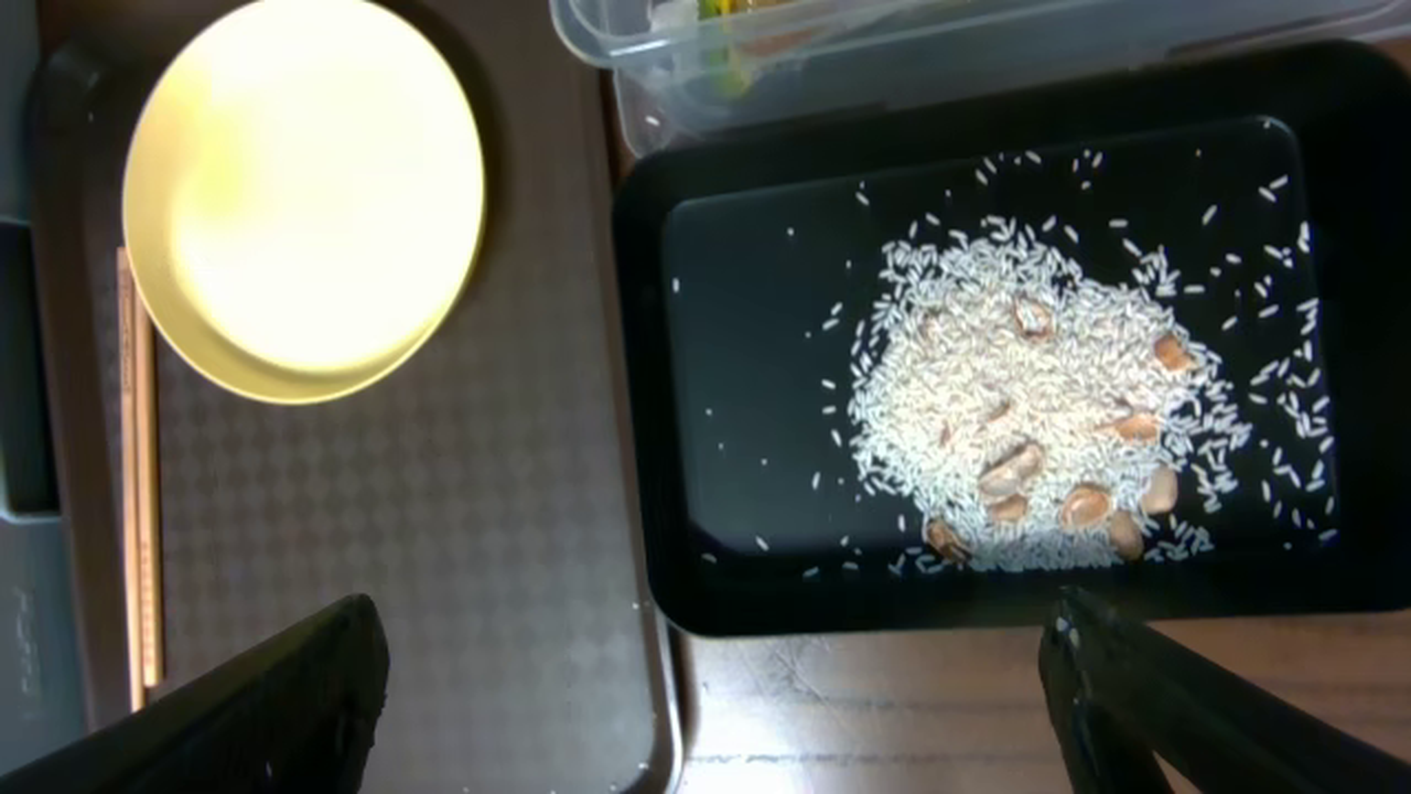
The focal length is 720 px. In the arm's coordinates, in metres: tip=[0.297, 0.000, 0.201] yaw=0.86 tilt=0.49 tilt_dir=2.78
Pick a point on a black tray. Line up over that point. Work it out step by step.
Black tray: pixel (728, 206)
Where the gripper would land: (789, 491)
Offset right in the picture ≈ -0.026 m
Offset up in the picture ≈ 0.120 m
Picture right, in the arm's axes = (cos(yaw), sin(yaw)) = (cos(0.86), sin(0.86)) = (0.652, 0.758)
Picture up, in the arm's axes = (-sin(yaw), cos(yaw)) = (-0.758, 0.652)
Move = offset right × picture right + offset up × picture up = -0.026 × (0.652, 0.758) + 0.120 × (-0.758, 0.652) = (-0.108, 0.059) m
New position = tip + move = (0.297, 0.000) + (-0.108, 0.059) = (0.189, 0.059) m
Length of the move = √((-0.108)² + 0.059²) = 0.123 m
Lined up before moving (within 0.02 m)? 0.123 ≥ 0.02, so no
